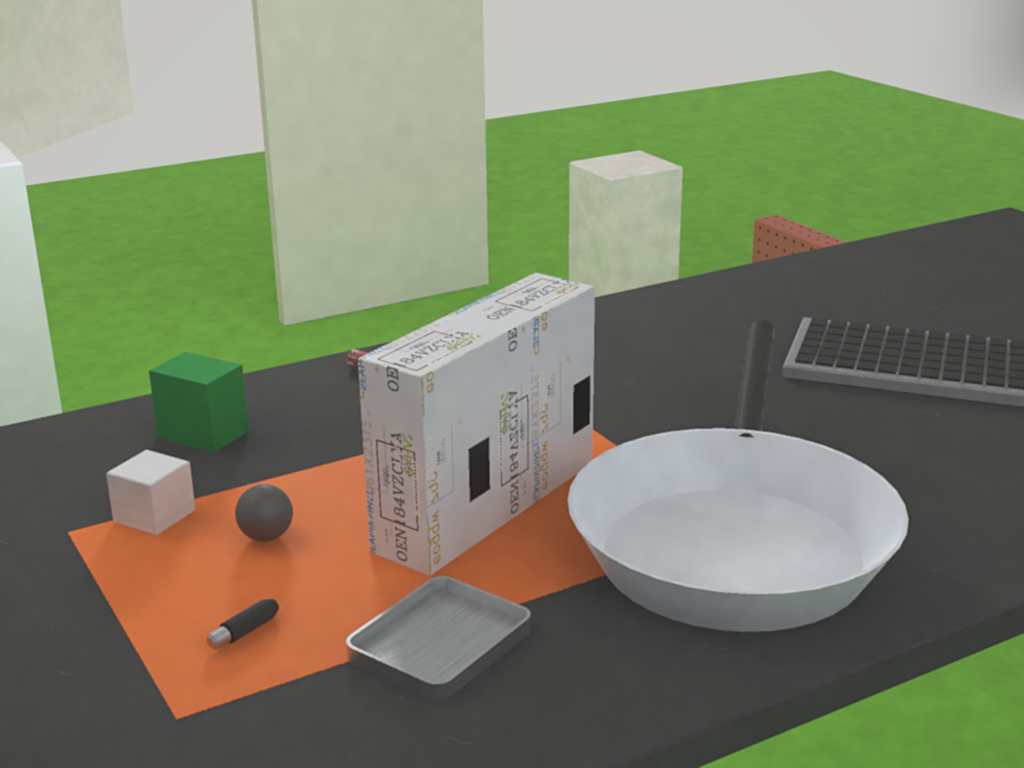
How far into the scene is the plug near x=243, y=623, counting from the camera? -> roughly 0.92 meters
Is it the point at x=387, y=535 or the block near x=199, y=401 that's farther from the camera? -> the block near x=199, y=401
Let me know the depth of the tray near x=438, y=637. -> roughly 0.91 meters
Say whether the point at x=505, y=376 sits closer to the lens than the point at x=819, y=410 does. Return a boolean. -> true
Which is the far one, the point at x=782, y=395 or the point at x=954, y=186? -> the point at x=954, y=186
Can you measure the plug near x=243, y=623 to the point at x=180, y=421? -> roughly 0.31 meters
